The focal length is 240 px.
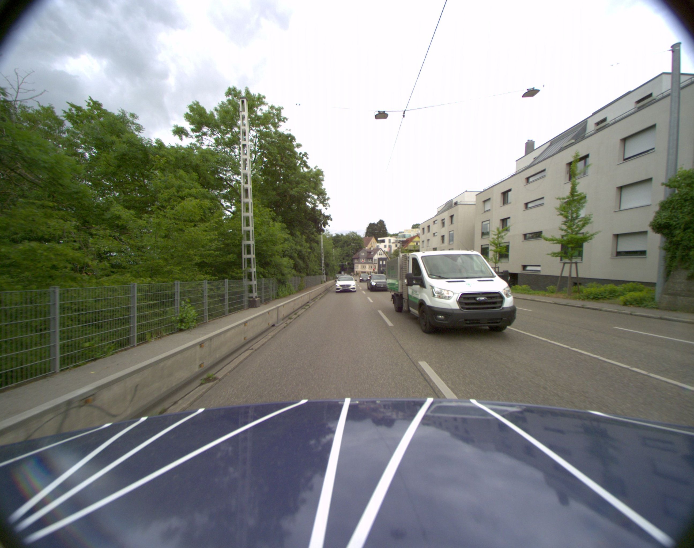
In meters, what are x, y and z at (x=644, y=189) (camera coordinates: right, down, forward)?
(16.49, -4.86, 13.59)

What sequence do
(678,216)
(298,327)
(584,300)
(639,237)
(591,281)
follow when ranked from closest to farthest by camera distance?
(298,327) → (678,216) → (584,300) → (639,237) → (591,281)

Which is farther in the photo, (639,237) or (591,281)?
(591,281)

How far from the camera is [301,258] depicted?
21.0 m

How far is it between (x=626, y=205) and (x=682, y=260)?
8.31m

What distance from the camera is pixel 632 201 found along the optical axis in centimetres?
1413

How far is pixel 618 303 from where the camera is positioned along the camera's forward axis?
11.1 metres

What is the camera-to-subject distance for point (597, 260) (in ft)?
52.1

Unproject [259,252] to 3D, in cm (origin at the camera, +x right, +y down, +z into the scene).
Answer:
(-435, -119, 1187)

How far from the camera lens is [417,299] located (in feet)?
22.2

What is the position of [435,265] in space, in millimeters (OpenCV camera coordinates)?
(2861, -367, 7976)

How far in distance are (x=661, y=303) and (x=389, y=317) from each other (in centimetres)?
1023

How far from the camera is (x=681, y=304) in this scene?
861 cm

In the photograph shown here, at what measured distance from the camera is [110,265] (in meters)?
6.25

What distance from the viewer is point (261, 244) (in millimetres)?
11548

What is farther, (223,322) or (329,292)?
(329,292)

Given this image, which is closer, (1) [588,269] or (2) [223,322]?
(2) [223,322]

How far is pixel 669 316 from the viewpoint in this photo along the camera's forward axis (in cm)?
854

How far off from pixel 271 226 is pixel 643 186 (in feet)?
70.3

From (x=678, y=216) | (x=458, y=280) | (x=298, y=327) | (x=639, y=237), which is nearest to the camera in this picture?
(x=458, y=280)

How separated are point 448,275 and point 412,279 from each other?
1924mm

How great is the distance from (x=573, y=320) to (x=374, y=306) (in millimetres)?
7353

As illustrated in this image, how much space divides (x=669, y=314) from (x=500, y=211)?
19780 millimetres
